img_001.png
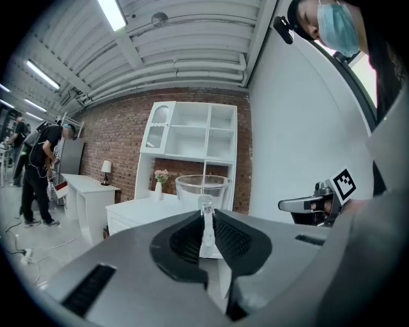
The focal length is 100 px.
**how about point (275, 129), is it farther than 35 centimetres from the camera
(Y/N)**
Y

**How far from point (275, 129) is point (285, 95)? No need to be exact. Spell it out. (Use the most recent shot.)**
Thirty-two centimetres

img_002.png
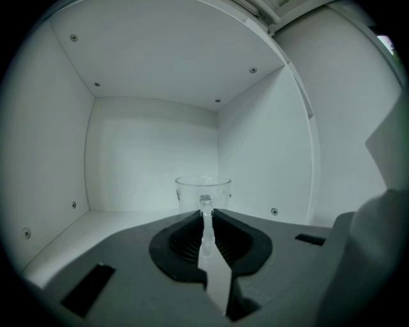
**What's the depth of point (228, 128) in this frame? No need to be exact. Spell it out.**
Twenty-eight centimetres

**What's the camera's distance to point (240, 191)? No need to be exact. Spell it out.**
Twenty-four centimetres

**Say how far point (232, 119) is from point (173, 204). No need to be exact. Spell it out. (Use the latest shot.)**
Twenty-nine centimetres

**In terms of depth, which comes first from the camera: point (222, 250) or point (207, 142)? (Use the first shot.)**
Point (222, 250)

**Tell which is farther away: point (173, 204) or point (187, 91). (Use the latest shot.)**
Point (173, 204)

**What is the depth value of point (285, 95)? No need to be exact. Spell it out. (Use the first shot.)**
Fifty-eight centimetres

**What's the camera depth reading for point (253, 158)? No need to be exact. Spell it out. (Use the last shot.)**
Twenty centimetres

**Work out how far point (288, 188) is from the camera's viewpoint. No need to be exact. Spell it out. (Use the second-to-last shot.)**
Fifty-six centimetres

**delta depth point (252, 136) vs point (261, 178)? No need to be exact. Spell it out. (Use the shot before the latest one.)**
Thirty-one centimetres

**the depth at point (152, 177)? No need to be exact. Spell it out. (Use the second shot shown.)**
Twenty-three centimetres

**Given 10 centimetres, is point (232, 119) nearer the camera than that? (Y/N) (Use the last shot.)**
N

